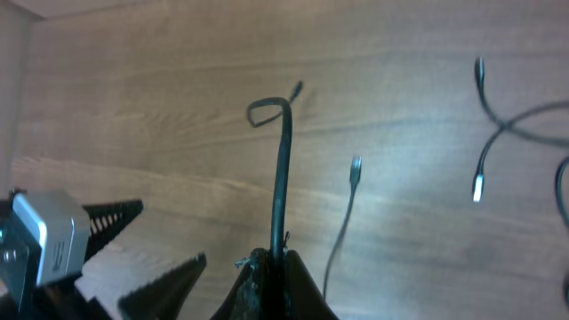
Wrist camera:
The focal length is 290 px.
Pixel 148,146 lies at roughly 59.8 cm from the camera.
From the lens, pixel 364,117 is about 43.8 cm away.
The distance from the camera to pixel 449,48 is 40.2 cm.
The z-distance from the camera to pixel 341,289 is 42.8 cm.
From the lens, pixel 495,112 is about 37.5 cm away.
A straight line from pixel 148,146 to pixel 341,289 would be 46.1 cm long.
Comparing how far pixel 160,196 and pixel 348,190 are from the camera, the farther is pixel 160,196.
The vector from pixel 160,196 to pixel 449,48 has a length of 55.7 cm.
